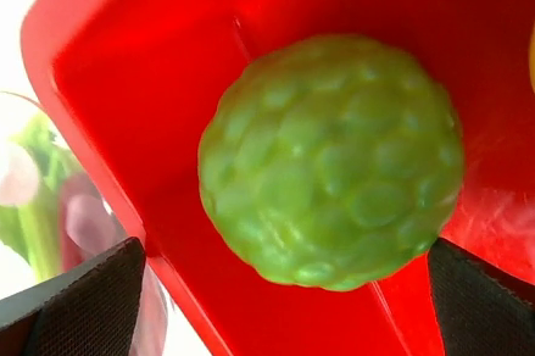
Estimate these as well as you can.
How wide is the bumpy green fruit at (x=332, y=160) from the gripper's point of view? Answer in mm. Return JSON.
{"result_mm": 72}
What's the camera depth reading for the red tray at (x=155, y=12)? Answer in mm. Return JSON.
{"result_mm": 138}
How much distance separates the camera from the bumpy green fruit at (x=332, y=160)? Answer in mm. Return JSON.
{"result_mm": 113}
